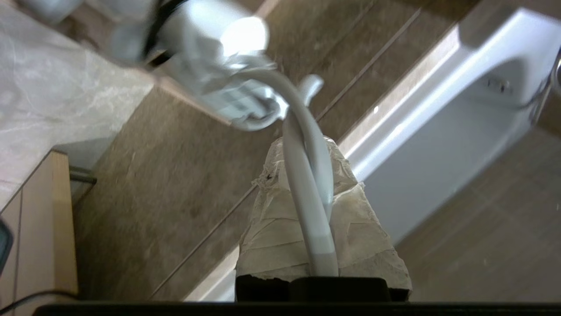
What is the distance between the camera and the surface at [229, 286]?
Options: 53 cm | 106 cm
53 cm

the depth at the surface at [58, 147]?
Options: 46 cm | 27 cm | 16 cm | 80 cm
80 cm

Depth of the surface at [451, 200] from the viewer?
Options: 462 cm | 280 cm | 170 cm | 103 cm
103 cm

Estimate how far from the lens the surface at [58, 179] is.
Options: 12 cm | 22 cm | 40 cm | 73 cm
73 cm

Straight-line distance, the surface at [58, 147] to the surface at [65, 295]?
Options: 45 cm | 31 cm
45 cm

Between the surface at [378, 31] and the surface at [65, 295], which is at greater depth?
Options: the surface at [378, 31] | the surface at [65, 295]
the surface at [65, 295]

